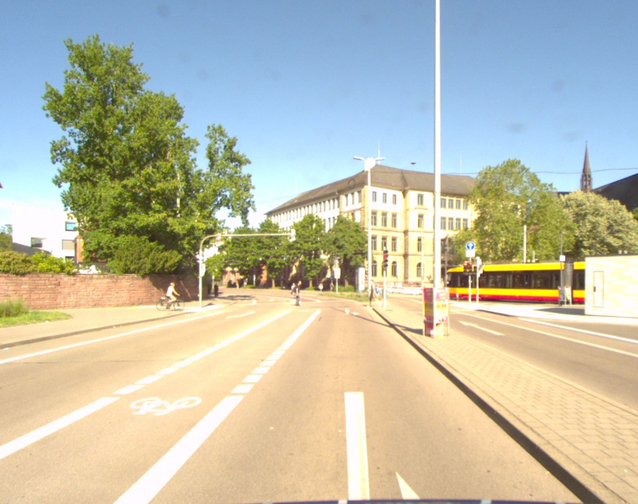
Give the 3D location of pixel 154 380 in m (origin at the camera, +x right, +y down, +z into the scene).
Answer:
(-3.00, 2.37, 7.82)

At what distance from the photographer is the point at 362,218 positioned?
77009 mm

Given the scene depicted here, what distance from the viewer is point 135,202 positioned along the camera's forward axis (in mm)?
34812

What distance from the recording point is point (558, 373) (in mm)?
7356

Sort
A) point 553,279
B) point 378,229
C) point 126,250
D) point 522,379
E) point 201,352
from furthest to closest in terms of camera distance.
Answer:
point 378,229, point 553,279, point 126,250, point 201,352, point 522,379

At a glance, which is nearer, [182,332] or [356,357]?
[356,357]

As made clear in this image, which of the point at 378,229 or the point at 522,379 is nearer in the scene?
the point at 522,379

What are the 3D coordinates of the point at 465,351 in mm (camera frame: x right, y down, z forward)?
(3192, 2161, 8818)

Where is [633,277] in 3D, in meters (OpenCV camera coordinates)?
(13.74, 1.11, 17.62)

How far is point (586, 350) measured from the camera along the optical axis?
400 inches

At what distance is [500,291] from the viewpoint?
3603 cm

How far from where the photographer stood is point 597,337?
12.6 metres

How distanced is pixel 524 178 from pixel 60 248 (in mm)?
81035

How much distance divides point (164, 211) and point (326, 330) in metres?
23.2

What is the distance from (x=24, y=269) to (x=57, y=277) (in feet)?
5.71

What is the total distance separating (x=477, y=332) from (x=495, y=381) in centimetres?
795

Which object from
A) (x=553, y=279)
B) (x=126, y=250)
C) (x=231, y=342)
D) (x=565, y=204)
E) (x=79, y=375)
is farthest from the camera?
(x=565, y=204)

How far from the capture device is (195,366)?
9054 mm

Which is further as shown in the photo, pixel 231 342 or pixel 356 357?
pixel 231 342

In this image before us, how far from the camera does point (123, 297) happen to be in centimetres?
3041

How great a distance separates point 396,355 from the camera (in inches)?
374

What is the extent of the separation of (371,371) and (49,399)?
5.31m

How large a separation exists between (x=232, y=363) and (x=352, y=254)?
5762 cm
